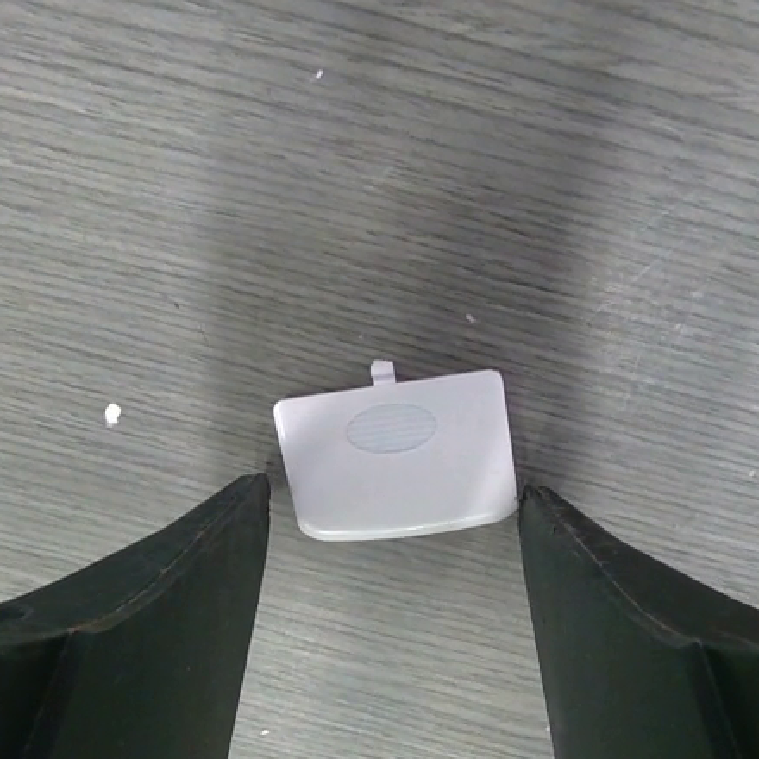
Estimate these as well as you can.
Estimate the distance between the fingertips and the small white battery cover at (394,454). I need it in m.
0.01 meters.
